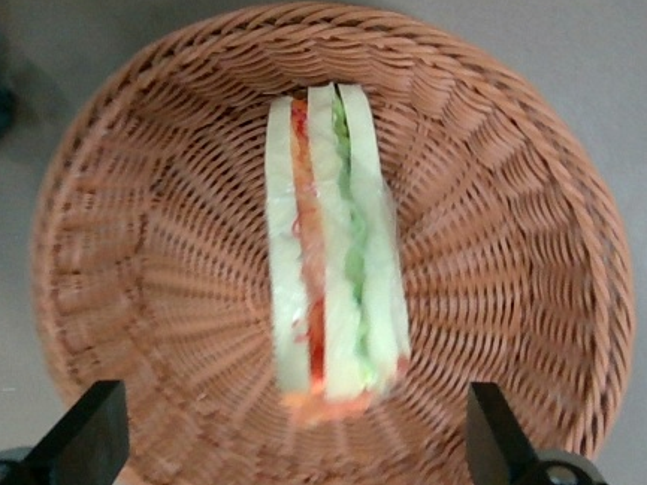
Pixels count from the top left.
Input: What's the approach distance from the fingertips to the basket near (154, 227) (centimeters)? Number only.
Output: 16.6
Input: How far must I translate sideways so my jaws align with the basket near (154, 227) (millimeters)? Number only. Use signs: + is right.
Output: -94
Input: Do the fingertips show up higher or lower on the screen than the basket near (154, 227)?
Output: lower
